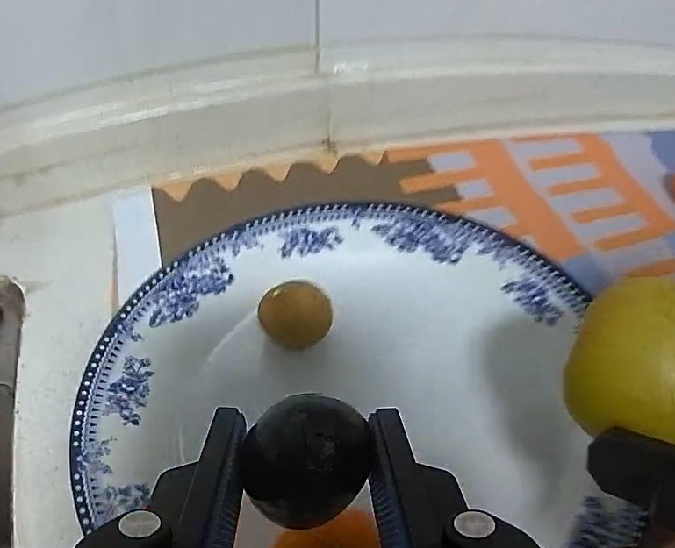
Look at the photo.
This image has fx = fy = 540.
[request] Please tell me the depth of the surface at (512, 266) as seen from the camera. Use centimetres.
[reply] 23.8 cm
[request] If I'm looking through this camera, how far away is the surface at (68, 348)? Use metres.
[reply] 0.214 m
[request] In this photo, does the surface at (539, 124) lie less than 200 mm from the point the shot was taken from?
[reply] No
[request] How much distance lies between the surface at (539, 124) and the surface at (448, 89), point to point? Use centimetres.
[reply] 8.1 cm
